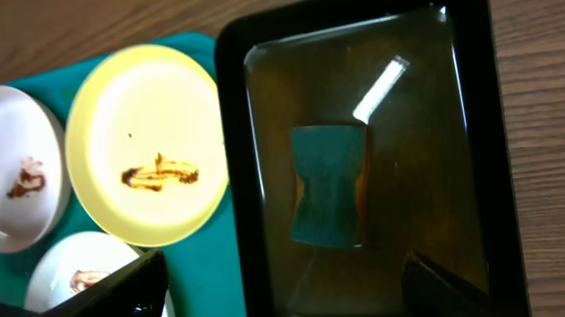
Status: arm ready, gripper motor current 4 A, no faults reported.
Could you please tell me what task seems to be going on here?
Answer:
Washing dirty dishes
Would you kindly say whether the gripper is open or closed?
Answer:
It is open
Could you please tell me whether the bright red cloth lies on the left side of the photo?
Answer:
There is a cloth on the left side, but it is teal rather than bright red.
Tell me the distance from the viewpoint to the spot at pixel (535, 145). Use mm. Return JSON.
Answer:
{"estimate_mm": 204}
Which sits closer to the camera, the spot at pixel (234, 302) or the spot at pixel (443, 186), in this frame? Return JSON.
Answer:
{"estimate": "spot at pixel (443, 186)"}
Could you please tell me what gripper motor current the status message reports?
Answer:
4 A
